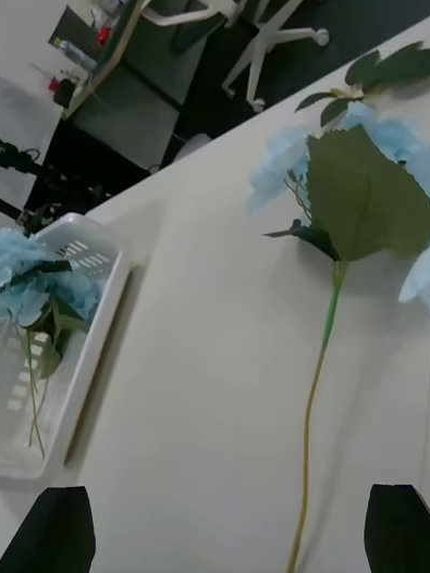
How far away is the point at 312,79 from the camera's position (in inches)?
72.67

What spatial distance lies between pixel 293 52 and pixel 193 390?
2.118 m

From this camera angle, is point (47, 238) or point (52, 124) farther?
point (52, 124)

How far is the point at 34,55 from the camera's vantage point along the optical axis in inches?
88.33

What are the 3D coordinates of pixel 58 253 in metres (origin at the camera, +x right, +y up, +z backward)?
(-0.268, 0.056, -0.733)

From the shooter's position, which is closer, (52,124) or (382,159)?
(382,159)

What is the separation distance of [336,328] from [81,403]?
1.248 feet

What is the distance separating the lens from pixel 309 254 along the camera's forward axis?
37.2 cm

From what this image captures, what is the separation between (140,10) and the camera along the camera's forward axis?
71.52 inches

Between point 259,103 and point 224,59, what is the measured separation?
0.888 metres

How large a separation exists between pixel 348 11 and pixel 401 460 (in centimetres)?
213.2

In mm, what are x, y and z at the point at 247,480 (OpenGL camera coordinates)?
(25, -148, -324)

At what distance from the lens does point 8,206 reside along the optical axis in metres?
1.136

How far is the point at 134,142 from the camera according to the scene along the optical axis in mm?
2587

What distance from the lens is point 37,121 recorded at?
108.5cm

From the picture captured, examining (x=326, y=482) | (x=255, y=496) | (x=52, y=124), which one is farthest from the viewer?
(x=52, y=124)

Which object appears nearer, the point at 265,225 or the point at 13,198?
the point at 265,225

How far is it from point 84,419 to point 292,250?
378 mm

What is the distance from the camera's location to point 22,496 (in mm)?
637

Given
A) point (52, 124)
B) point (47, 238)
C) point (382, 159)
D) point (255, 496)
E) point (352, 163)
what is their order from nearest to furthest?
point (382, 159), point (352, 163), point (255, 496), point (47, 238), point (52, 124)

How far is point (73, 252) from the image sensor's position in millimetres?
700

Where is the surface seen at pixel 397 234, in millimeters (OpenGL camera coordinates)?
(100, 29, -233)

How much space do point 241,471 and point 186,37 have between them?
2.068 metres
